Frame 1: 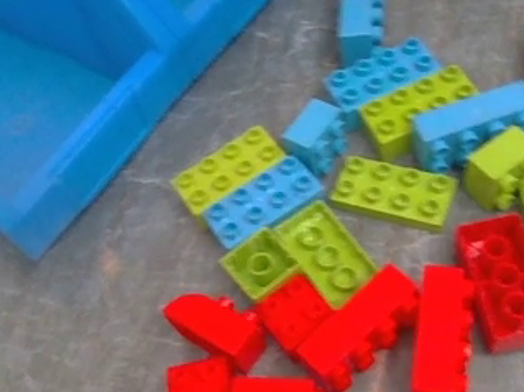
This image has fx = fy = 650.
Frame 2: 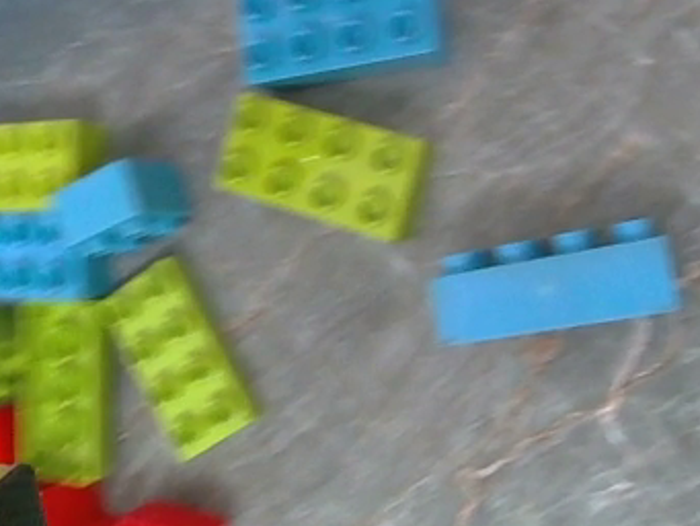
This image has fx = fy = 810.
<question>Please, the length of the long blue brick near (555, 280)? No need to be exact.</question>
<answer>~64mm</answer>
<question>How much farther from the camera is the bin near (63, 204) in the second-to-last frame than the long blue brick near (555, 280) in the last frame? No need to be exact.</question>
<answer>158mm</answer>
